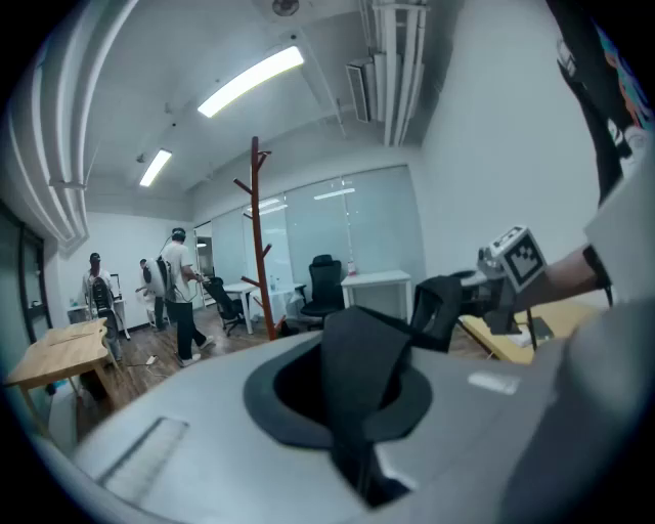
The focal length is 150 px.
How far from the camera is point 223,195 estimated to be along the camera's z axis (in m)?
3.208

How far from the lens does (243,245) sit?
3067mm

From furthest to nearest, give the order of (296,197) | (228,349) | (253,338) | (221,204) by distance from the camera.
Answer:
(221,204) → (296,197) → (253,338) → (228,349)

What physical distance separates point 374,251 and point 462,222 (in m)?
1.298

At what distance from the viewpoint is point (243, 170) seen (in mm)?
3009

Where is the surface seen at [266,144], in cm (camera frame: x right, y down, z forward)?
(-137.6, -251.3, 281.4)

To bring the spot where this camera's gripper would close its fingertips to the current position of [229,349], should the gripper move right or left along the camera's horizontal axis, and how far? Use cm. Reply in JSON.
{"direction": "left", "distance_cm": 147.4}

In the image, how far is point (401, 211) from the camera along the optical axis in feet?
7.359

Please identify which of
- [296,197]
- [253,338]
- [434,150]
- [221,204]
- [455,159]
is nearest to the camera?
[455,159]

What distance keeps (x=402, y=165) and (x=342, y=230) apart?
1504mm

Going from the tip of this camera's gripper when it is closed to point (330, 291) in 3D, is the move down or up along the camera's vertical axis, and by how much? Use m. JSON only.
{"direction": "down", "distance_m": 0.445}

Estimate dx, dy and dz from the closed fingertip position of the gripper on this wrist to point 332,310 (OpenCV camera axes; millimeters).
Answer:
(30, 604, 1778)

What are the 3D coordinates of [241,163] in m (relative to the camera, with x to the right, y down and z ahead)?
(-2.081, -2.260, 3.020)

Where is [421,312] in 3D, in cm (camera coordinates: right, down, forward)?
(15.3, 9.0, 22.8)

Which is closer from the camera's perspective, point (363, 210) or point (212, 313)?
point (363, 210)

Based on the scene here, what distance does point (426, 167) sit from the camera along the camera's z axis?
2.037 meters

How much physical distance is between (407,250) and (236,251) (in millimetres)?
3388

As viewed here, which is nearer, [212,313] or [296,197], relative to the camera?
[296,197]

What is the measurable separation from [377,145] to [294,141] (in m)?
1.637

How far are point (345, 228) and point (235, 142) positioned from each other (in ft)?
8.842

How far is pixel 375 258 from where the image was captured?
2396mm

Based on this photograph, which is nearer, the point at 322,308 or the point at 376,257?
the point at 322,308

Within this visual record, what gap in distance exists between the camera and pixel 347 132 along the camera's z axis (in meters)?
2.358

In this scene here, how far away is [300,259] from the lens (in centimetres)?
273.2

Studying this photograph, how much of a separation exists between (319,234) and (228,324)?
2.548 metres

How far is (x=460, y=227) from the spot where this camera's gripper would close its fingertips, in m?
2.055

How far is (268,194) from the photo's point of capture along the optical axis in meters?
2.851
